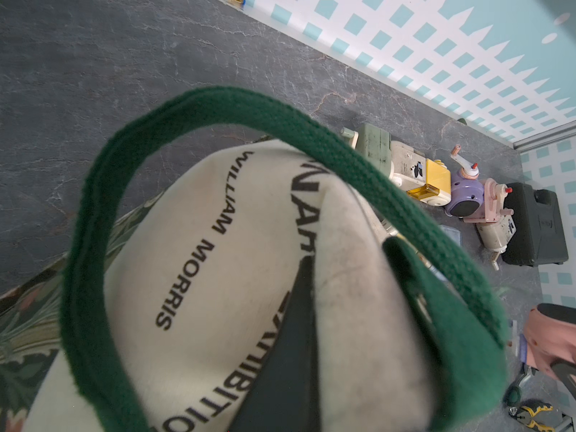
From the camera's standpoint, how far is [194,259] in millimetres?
116

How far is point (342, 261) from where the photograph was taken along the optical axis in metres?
0.073

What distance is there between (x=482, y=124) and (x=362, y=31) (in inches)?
18.74

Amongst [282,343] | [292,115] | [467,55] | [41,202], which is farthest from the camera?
[467,55]

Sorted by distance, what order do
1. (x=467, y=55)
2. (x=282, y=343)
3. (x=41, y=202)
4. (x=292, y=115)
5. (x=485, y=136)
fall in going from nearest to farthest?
1. (x=282, y=343)
2. (x=292, y=115)
3. (x=41, y=202)
4. (x=467, y=55)
5. (x=485, y=136)

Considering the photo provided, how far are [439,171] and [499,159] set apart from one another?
0.419 meters

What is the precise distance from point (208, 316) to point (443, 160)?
0.610 metres

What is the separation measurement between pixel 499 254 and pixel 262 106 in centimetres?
70.6

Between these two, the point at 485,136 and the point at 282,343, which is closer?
the point at 282,343

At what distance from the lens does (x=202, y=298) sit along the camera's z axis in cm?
11.1

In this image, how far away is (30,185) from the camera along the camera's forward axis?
23.9cm

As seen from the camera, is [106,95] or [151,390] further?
[106,95]

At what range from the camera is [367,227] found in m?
0.078

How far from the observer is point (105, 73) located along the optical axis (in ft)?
0.921

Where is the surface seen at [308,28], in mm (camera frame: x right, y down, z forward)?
(35, -287, 387)

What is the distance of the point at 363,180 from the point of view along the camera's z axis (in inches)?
3.29

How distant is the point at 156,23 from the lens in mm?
316

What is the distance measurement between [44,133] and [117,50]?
0.115m

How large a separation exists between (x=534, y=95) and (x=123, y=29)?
32.57 inches

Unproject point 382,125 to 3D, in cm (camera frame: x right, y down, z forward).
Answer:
(19.1, -17.0, 46.3)

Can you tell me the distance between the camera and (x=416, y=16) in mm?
377

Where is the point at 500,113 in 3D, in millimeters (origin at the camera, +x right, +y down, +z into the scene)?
(572, -257, 583)

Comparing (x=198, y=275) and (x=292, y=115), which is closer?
(x=292, y=115)
